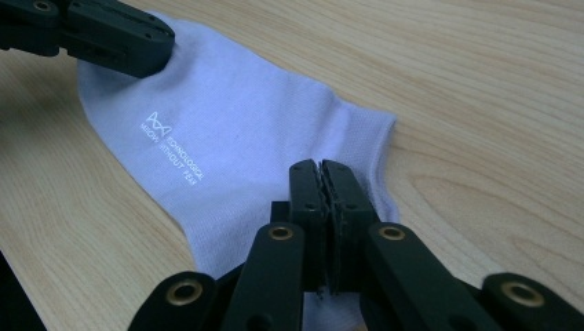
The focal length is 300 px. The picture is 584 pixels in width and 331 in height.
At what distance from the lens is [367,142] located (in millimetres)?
101

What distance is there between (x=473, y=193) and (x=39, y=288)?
6.83 inches

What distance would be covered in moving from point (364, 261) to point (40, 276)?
0.429 ft

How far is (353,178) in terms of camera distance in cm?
9.0

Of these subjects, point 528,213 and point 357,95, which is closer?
point 528,213

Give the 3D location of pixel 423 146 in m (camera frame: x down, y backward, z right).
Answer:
(-0.007, -0.123, 0.054)

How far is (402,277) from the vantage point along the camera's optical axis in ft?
0.183

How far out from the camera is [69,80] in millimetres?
173

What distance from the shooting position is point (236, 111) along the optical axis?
0.430 feet

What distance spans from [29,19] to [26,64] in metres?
0.102

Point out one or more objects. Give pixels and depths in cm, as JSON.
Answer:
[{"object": "sock", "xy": [234, 117], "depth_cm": 12.9}]

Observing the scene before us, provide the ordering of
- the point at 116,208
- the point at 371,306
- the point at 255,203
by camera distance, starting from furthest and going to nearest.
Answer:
the point at 116,208, the point at 255,203, the point at 371,306

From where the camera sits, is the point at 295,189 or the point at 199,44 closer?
the point at 295,189

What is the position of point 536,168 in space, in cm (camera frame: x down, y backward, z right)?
(0.1, -11.2, 9.3)

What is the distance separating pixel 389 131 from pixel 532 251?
6.3 centimetres

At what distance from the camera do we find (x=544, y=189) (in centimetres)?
10.8

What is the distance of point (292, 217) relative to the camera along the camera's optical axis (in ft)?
0.252

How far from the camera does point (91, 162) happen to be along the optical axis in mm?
144
